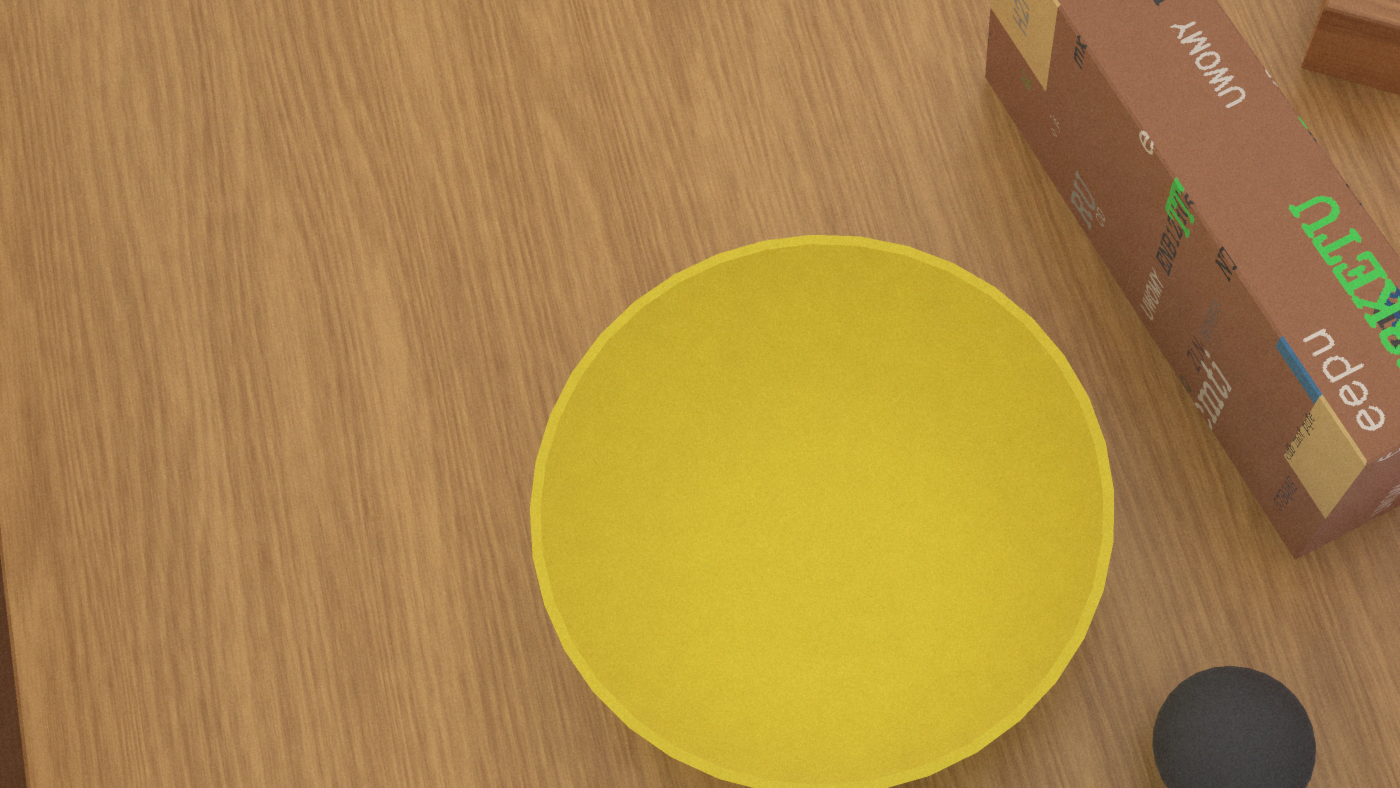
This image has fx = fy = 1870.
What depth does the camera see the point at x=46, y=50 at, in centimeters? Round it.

~65 centimetres

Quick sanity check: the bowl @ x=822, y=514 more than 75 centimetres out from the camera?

nope

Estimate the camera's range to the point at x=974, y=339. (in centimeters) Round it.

~55 centimetres

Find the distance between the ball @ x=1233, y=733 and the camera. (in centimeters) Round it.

~49 centimetres

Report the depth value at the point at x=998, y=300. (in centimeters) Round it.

~53 centimetres

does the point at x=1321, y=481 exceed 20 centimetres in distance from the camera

yep

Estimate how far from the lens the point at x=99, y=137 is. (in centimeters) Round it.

~64 centimetres

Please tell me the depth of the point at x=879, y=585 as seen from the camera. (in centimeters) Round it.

~55 centimetres

